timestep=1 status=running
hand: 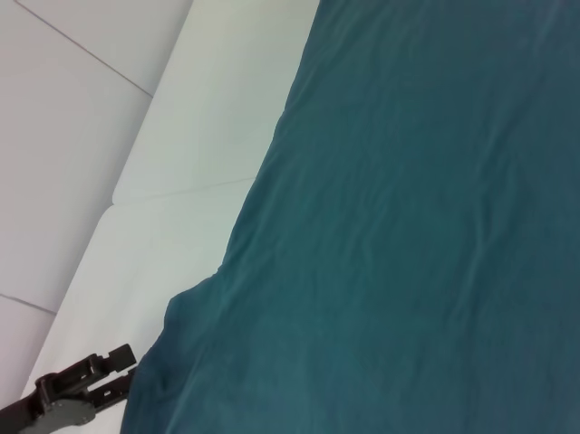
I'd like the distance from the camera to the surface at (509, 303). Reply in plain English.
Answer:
I'd say 12.8 inches.
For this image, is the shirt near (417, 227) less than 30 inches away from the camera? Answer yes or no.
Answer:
yes
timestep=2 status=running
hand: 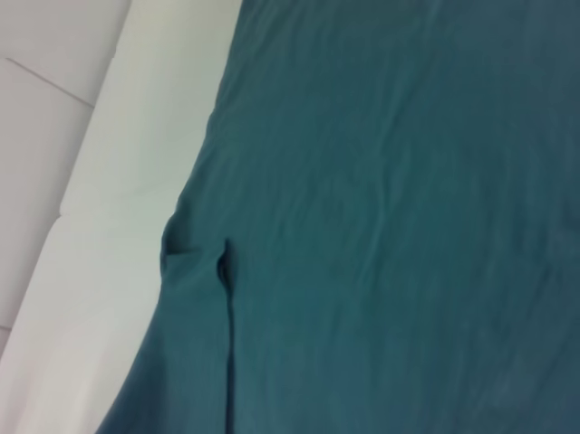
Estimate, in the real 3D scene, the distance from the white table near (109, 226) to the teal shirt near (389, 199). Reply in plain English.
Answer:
Around 17.2 inches.
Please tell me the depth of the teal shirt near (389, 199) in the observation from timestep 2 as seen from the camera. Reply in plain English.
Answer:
Depth: 15.4 inches.
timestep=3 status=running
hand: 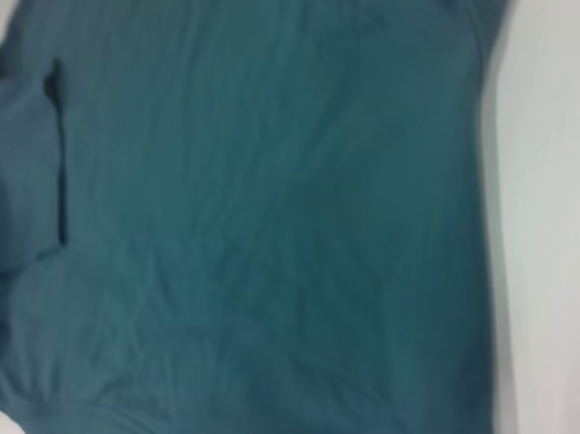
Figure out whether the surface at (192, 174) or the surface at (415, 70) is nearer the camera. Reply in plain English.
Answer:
The surface at (415, 70) sits closer.
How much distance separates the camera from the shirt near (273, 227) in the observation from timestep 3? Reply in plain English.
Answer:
Close to 12.3 inches.
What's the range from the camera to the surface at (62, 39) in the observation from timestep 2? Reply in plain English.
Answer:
Depth: 36.3 inches.
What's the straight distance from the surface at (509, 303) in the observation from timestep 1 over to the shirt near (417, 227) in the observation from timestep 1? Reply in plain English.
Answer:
Somewhere around 3.7 inches.
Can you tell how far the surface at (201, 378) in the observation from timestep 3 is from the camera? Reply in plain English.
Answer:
Its depth is about 12.5 inches.
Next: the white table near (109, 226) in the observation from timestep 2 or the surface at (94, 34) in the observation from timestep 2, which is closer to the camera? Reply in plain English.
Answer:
The white table near (109, 226) in the observation from timestep 2 is closer to the camera.
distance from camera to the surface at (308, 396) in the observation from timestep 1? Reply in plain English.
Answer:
Roughly 15.7 inches.
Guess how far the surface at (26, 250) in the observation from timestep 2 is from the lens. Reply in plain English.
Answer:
32.9 inches.
